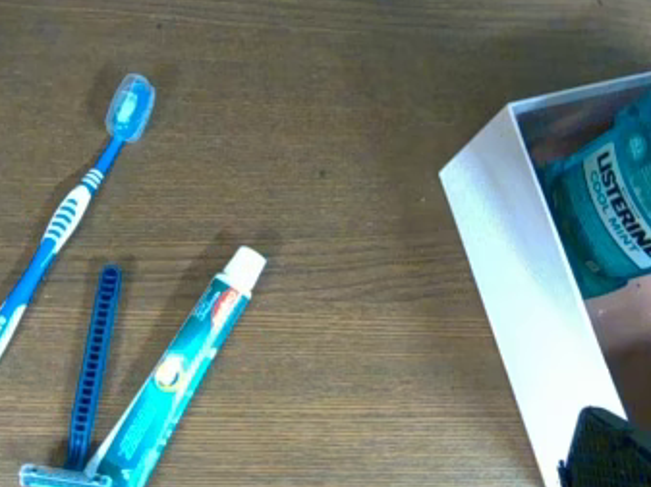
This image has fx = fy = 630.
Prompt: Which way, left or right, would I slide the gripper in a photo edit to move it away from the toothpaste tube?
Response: Right.

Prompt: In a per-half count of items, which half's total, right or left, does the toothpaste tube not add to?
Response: Right.

